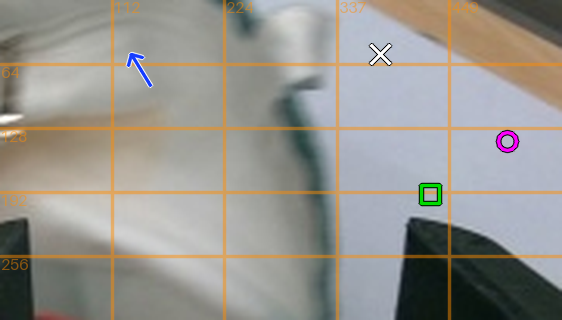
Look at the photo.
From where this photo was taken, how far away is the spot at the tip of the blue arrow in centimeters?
23.7 cm

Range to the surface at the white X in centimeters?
43.8 cm

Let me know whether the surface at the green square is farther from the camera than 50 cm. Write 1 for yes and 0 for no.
0

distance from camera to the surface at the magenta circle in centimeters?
41.3 cm

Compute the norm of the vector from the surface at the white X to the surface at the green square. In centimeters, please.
10.7 cm

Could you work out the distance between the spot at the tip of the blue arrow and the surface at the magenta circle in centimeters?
25.2 cm

